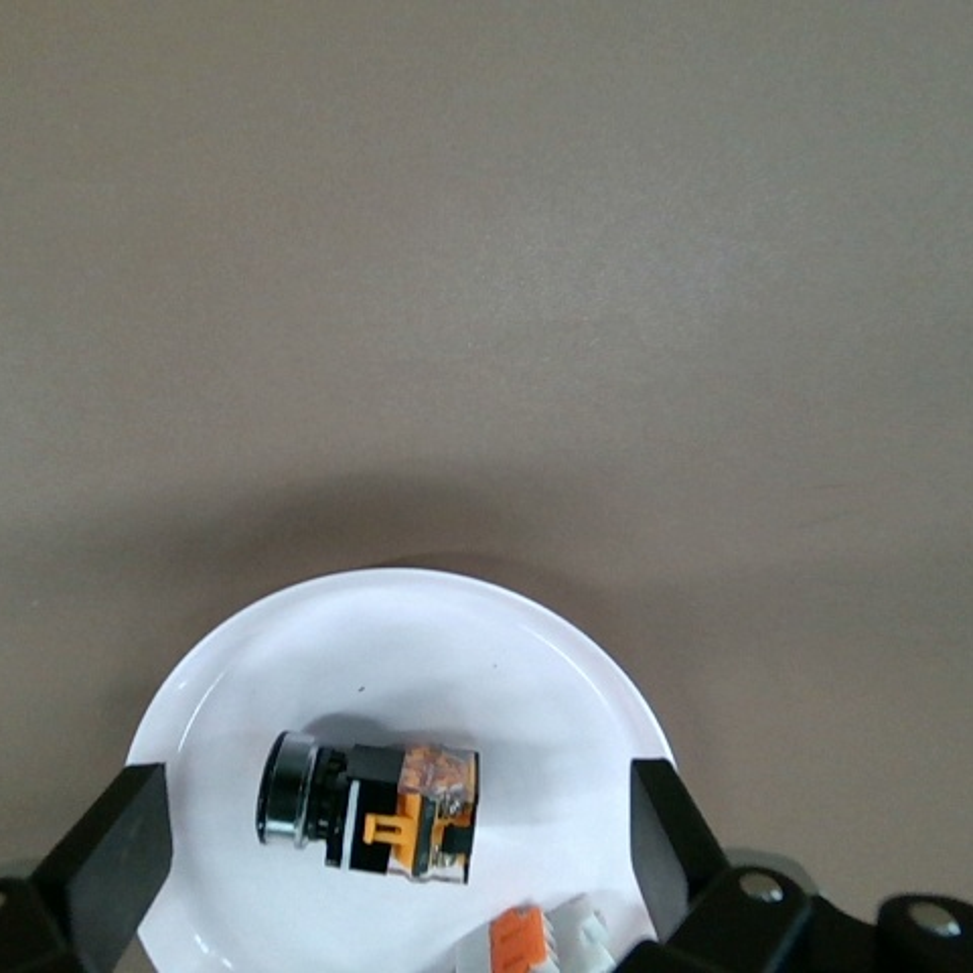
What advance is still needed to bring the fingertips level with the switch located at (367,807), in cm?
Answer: Close to 6.6 cm.
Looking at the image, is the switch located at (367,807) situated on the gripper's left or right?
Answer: Left, as far as I can tell.
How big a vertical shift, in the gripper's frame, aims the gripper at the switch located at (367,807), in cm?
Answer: Go 4.3 cm down.
